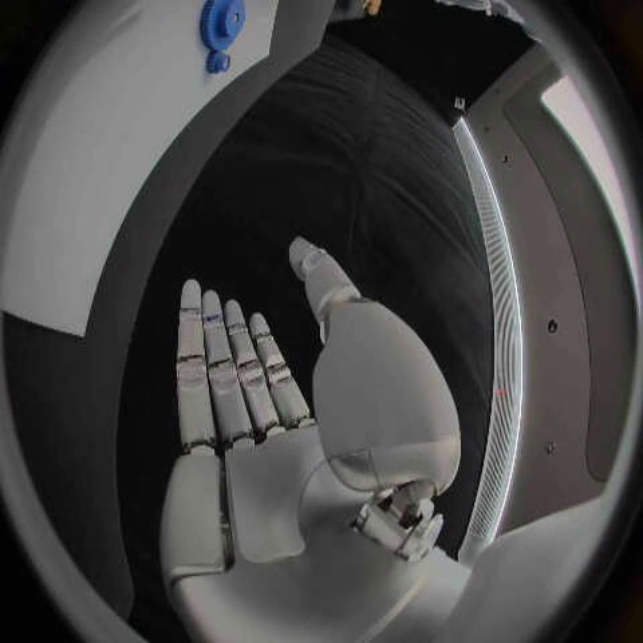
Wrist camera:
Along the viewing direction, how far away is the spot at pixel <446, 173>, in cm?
117.8 centimetres
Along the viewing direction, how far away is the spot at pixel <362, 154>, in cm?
83.8 centimetres
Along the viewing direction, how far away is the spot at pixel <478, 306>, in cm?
94.7 centimetres
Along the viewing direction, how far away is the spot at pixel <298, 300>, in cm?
60.4 centimetres
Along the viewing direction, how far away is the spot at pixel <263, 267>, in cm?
58.9 centimetres
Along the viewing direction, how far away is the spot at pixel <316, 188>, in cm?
70.7 centimetres
